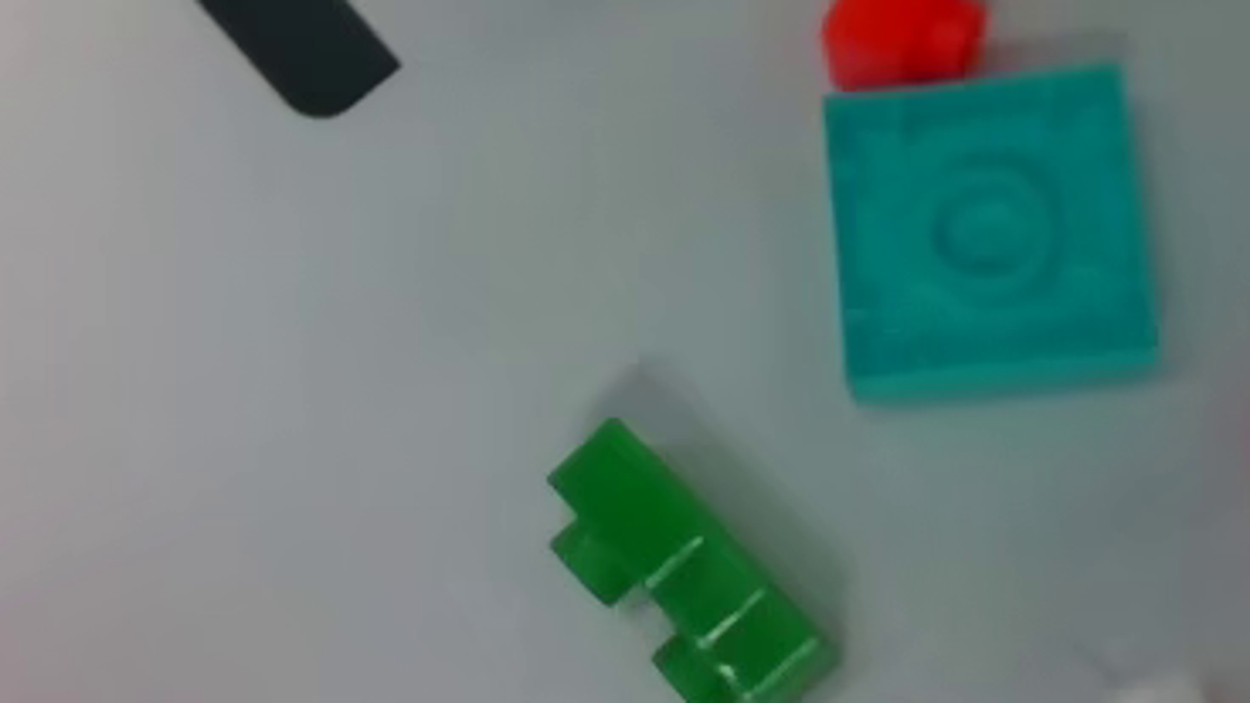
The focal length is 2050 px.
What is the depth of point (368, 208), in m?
0.226
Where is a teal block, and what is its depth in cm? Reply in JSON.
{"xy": [993, 232], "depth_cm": 21.2}
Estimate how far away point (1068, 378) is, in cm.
21.2
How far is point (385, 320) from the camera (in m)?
0.222
